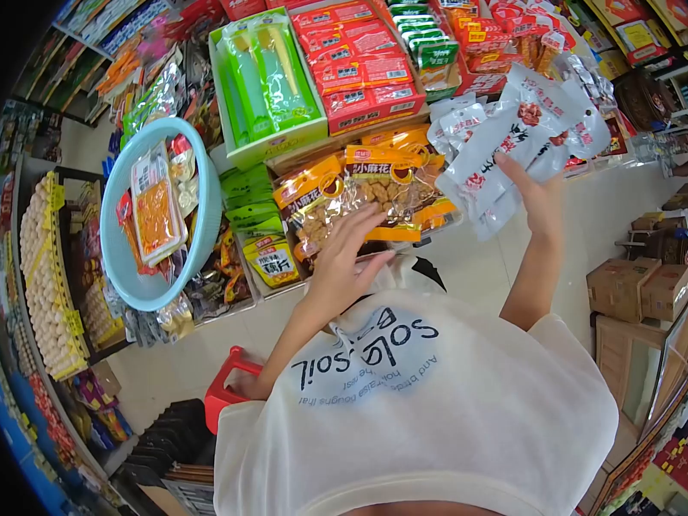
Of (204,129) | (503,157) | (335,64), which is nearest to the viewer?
(503,157)

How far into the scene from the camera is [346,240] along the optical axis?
32.6cm

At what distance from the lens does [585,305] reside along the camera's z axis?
1.437m

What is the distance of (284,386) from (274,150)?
12.38 inches

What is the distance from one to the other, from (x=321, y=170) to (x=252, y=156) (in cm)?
12.6

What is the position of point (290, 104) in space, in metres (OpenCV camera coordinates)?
(-0.086, -0.231, 0.349)

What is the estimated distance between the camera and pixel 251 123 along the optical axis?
13.98 inches

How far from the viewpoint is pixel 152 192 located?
0.366 m

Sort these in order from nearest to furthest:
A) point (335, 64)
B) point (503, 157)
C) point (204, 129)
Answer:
point (503, 157), point (335, 64), point (204, 129)

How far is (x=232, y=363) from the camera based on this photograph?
143.2 centimetres

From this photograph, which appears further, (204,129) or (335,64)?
(204,129)

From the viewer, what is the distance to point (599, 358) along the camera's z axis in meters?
1.313

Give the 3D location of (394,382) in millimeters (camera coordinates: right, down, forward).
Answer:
(42, 108, 209)

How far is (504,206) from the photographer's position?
0.289 meters

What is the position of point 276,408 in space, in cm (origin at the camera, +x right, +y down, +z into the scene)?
(-7.5, 15.5, 23.9)

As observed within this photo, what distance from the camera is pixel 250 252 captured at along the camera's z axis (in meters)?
0.485

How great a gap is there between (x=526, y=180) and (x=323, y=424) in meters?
0.318

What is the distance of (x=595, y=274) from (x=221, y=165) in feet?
7.500

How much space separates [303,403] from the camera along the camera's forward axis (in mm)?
226

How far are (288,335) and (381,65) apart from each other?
0.424 m

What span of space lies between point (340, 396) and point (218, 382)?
4.762ft

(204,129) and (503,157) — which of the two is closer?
(503,157)
